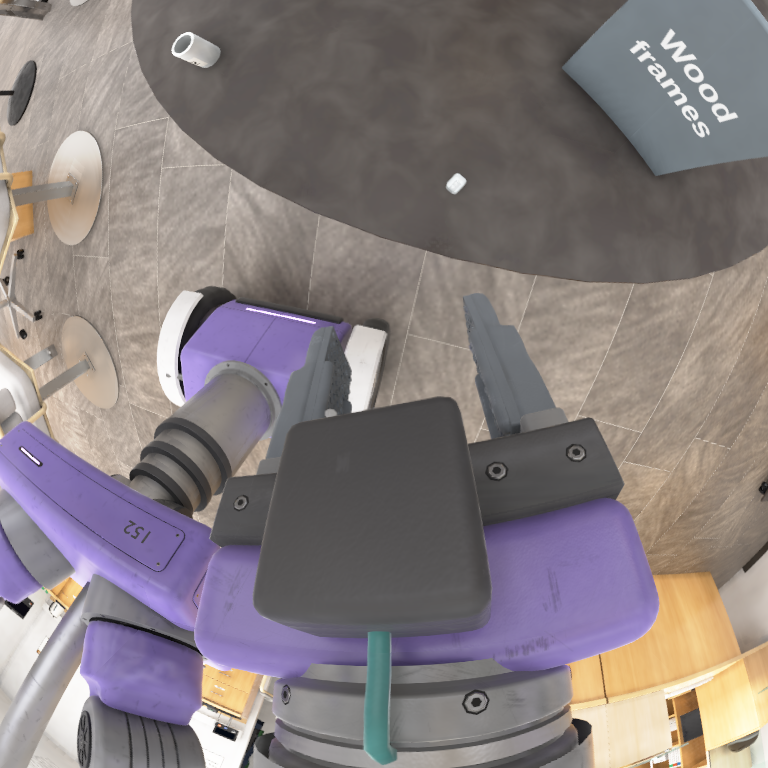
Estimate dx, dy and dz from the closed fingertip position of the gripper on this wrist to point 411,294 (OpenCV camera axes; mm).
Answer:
(65, -219, 744)

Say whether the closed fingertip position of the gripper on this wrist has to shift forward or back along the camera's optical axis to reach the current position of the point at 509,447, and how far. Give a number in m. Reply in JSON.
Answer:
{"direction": "back", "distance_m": 0.087}

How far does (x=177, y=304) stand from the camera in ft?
2.34

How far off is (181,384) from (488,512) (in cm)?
87.5

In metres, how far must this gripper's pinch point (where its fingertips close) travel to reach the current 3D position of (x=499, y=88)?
0.27

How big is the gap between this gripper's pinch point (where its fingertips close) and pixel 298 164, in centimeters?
24.4

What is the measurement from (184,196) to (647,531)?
2326 mm

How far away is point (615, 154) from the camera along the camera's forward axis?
220mm

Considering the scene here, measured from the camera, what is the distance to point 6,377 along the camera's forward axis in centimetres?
71.0

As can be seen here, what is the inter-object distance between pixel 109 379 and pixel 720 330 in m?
2.49

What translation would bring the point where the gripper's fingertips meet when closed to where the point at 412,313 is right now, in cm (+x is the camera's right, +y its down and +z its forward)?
(6.9, -17.1, 76.9)

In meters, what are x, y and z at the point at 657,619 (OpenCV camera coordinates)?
(1.457, 1.255, 1.090)

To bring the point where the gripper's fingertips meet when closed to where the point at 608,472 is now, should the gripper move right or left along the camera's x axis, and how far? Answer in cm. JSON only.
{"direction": "right", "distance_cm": 3.6}

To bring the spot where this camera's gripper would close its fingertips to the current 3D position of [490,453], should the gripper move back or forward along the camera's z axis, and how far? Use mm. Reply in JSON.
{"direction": "back", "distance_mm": 87}

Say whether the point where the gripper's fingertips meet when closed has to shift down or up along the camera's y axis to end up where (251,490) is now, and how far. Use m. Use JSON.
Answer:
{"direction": "down", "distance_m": 0.049}

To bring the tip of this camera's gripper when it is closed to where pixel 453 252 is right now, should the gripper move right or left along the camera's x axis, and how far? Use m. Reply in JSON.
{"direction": "right", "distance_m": 0.056}

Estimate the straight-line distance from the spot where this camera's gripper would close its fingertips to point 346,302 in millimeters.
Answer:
818

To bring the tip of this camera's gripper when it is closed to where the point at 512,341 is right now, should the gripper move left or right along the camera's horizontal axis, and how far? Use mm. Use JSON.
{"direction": "right", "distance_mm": 35}

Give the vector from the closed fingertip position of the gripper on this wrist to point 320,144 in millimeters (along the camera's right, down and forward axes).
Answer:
(-69, -205, 110)

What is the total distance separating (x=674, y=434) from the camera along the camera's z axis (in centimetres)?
94.6
